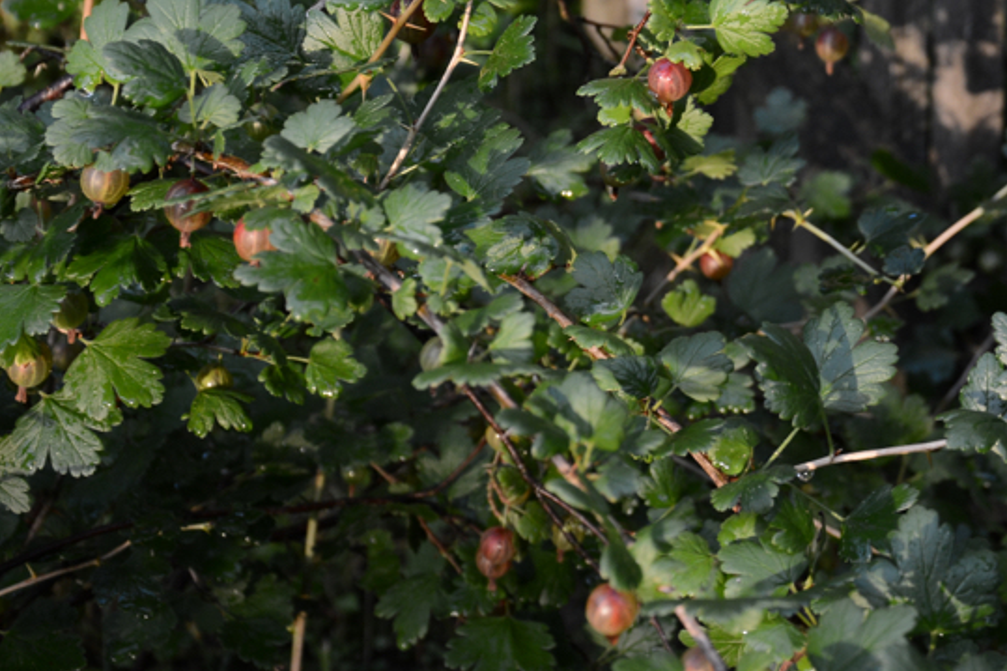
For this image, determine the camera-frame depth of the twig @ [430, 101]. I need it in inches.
Roughly 25.7 in.

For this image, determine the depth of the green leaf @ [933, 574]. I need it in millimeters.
Roughly 621 mm.

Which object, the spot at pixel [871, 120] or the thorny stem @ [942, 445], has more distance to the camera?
The spot at pixel [871, 120].

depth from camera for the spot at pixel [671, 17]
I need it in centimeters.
Roughly 67.5 cm.

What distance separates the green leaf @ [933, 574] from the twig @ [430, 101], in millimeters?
Roughly 257 mm.

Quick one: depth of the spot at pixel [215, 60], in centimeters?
Roughly 64.4 cm.

